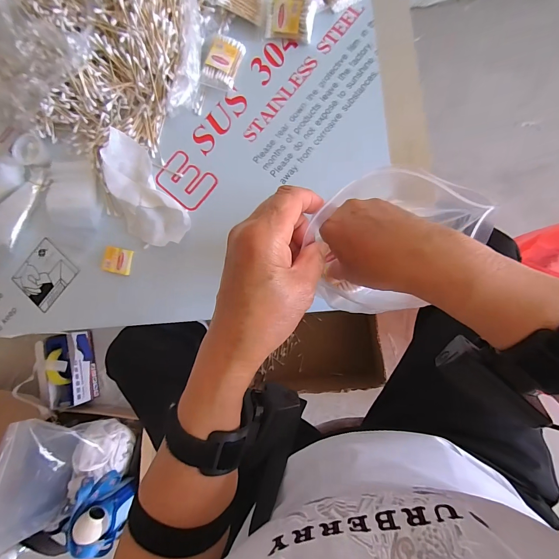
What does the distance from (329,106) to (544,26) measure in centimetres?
91.0

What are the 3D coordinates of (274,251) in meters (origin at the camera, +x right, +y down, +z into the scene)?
(-0.003, -0.017, 0.189)

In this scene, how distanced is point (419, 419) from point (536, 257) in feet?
2.23

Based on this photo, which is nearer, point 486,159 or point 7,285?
point 7,285

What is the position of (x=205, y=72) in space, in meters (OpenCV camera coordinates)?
(-0.117, -0.326, 0.489)

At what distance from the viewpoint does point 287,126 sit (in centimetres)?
48.9

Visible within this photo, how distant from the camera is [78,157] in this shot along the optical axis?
50.8cm

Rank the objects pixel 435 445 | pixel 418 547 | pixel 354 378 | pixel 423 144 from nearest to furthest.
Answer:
pixel 418 547
pixel 435 445
pixel 423 144
pixel 354 378

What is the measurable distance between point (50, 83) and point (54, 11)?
9.3cm

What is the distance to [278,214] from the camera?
195mm

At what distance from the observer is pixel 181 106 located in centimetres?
48.9

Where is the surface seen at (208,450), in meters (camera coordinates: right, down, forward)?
(-0.049, 0.117, 0.211)

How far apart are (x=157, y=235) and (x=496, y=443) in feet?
1.69

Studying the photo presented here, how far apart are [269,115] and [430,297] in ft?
1.36

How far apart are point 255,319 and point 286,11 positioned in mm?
517

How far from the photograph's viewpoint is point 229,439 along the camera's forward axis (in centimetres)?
21.8

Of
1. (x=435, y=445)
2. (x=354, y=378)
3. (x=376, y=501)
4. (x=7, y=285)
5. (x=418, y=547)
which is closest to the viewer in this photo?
(x=418, y=547)

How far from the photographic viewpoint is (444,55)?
2.920ft

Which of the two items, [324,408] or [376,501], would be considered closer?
[376,501]

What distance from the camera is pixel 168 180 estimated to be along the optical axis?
50.2 centimetres

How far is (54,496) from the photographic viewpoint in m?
0.78

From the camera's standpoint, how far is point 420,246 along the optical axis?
0.20m

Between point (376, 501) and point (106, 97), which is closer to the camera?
point (376, 501)
